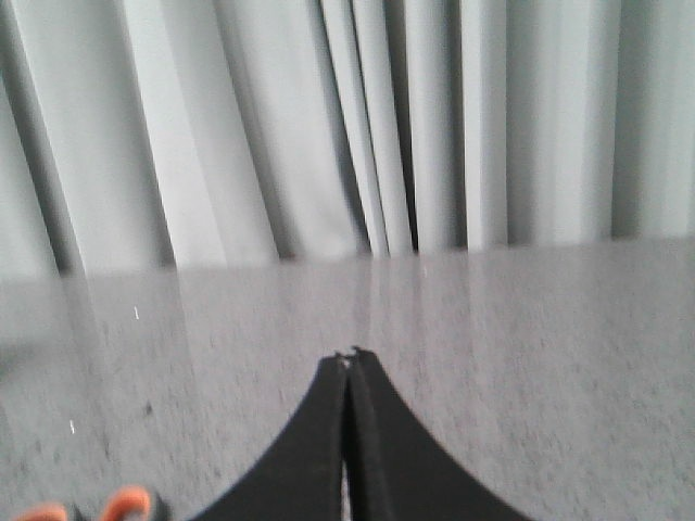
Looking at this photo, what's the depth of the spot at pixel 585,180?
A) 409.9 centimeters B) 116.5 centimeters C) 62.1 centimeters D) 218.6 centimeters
C) 62.1 centimeters
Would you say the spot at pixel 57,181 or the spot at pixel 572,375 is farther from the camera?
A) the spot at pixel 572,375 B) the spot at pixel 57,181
B) the spot at pixel 57,181
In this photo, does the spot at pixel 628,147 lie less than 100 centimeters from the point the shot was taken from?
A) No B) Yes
B) Yes
